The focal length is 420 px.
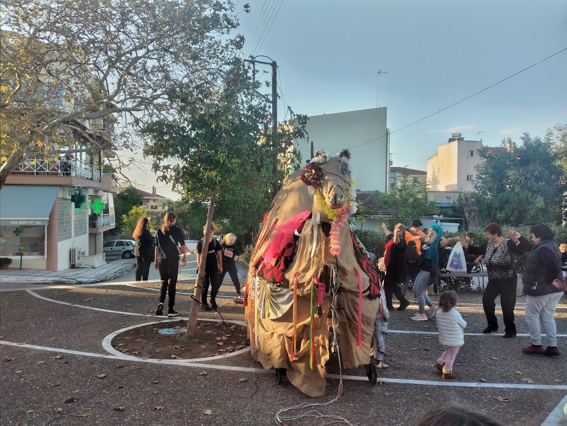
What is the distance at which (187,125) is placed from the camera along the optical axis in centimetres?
674

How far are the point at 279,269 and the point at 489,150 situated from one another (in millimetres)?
32012

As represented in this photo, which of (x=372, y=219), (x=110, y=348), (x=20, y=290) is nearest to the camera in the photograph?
(x=110, y=348)

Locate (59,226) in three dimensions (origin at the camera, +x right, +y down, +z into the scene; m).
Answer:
(-11.09, 0.69, 20.58)

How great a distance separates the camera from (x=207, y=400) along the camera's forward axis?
15.3 feet

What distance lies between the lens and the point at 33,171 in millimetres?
19219

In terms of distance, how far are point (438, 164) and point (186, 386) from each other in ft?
166

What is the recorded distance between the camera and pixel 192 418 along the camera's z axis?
422 centimetres

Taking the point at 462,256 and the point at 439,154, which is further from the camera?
the point at 439,154

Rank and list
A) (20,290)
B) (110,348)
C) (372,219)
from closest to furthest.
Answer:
(110,348), (20,290), (372,219)

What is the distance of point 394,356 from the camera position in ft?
20.6

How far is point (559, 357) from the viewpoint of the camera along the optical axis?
6309 mm

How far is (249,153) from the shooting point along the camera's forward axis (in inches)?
267

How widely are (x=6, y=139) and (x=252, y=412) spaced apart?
7.04 m

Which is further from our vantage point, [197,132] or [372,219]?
[372,219]

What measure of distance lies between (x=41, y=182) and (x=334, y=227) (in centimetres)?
1894

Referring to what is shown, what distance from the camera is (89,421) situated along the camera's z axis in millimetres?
4098

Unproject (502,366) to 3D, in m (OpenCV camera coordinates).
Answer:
(3.14, 2.19, 5.95)

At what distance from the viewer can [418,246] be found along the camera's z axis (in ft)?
31.5

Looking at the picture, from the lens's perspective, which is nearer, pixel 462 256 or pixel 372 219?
pixel 462 256

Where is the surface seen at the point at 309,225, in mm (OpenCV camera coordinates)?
(317, 154, 4996)

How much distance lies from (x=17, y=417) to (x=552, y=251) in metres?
7.30

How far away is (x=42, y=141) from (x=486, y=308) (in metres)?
9.87
